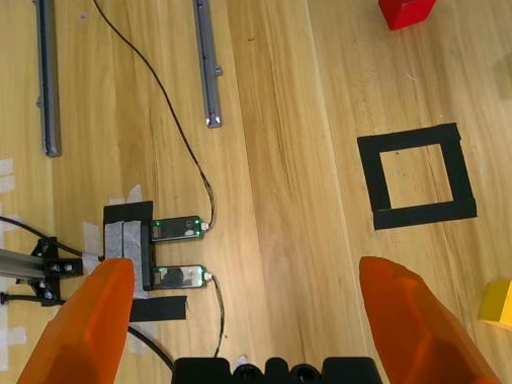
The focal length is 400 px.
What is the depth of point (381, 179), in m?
0.412
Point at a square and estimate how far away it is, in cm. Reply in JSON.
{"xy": [461, 208], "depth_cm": 39.8}
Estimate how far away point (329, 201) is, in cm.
41.5
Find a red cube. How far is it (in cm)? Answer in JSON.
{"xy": [404, 12], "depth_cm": 40.9}
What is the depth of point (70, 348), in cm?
9.6
